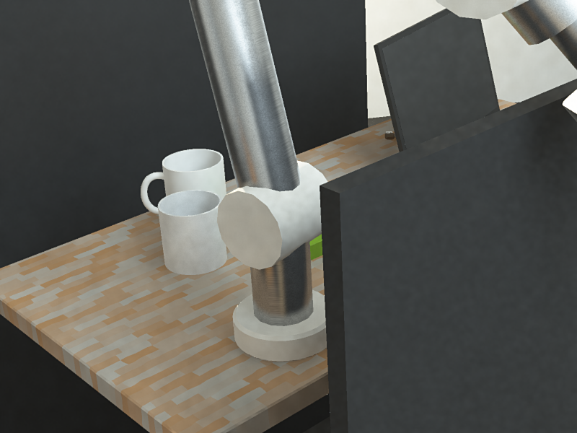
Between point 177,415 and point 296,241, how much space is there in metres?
0.225

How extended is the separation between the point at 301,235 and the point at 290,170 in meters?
0.072

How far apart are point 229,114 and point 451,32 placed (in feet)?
2.436

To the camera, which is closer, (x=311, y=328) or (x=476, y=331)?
(x=476, y=331)

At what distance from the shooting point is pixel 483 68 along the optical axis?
174.4cm

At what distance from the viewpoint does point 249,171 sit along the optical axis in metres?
1.042

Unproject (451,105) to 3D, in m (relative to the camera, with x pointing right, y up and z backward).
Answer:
(0.278, 0.190, -1.646)

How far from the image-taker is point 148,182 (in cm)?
141.6

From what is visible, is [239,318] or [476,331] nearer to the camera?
[476,331]

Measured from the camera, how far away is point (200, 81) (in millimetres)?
1858

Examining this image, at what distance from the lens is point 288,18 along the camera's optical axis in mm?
1959

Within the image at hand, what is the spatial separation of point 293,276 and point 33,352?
0.863 meters

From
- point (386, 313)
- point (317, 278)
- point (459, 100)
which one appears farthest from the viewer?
point (459, 100)

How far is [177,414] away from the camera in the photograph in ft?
3.376

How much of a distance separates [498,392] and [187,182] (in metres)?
0.649

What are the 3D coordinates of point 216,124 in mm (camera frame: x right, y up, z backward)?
(-144, 182, -1914)

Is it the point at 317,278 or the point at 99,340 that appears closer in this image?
the point at 99,340

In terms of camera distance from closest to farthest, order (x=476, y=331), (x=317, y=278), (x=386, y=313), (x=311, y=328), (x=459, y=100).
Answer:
1. (x=386, y=313)
2. (x=476, y=331)
3. (x=311, y=328)
4. (x=317, y=278)
5. (x=459, y=100)

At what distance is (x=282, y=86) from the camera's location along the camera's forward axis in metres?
2.002

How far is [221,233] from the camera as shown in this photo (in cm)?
108.3

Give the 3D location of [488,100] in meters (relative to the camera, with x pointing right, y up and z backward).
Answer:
(0.364, 0.210, -1.756)

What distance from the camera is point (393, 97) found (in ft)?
4.922

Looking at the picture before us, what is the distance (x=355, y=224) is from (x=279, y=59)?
1.344m
